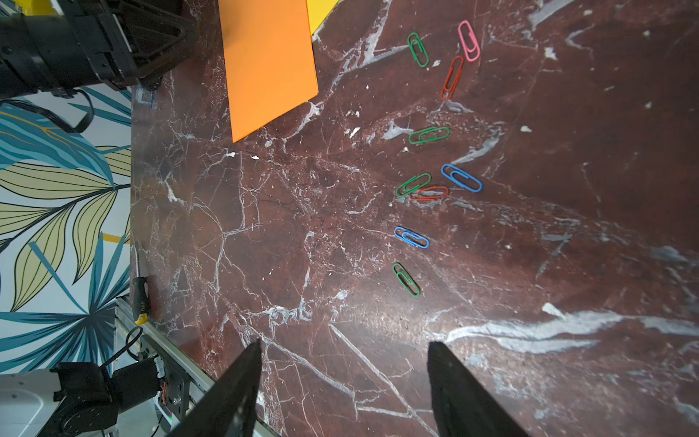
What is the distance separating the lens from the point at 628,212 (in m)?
0.126

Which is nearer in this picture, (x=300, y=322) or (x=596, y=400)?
(x=596, y=400)

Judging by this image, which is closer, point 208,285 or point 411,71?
point 411,71

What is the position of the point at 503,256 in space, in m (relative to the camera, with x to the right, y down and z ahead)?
(0.102, 0.024, 0.157)

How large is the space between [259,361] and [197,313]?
14.48 inches

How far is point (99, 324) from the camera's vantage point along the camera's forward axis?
61.6cm

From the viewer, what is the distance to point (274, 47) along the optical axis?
278 millimetres

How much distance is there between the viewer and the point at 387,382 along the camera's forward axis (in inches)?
8.00

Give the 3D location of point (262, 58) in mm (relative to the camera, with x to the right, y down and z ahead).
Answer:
(-96, -174, 292)

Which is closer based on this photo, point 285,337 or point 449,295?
point 449,295

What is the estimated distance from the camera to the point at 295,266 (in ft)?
0.865

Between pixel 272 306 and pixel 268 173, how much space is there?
0.472ft

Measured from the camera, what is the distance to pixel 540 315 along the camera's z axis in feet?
0.480

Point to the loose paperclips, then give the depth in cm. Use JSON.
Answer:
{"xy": [428, 189], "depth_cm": 18.2}

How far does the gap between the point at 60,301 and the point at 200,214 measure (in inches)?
19.44

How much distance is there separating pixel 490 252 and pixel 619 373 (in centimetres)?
8.0

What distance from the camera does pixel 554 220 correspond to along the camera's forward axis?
14.2cm

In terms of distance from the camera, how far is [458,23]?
0.558ft
